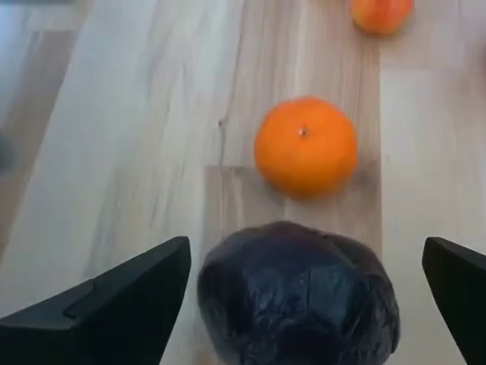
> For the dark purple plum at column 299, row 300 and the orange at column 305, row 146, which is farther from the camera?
Probably the orange.
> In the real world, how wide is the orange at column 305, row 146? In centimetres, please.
Maybe 4.3 centimetres.
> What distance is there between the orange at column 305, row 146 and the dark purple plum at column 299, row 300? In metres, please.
Approximately 0.064 metres.
